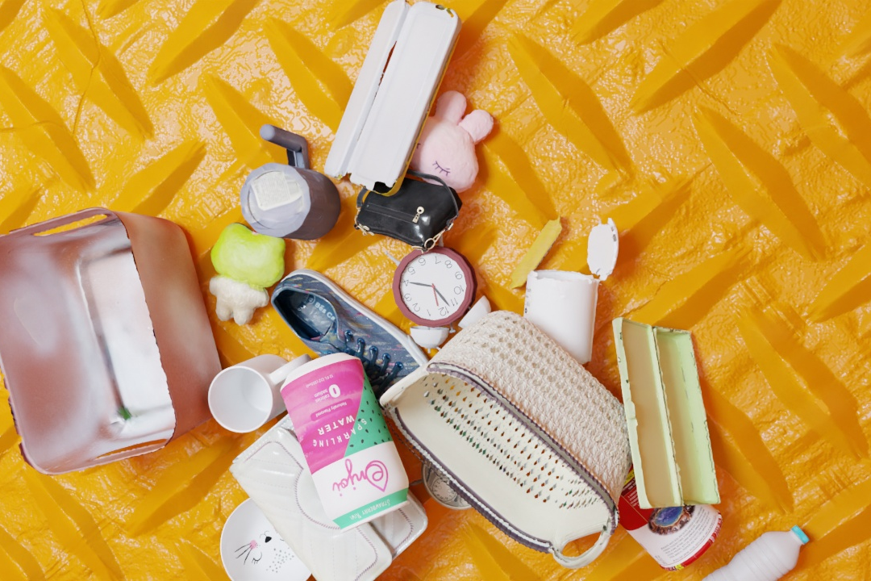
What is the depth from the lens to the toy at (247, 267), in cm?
86.7
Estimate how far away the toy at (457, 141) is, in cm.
82.5
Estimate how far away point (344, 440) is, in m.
0.71
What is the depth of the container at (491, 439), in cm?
74.8
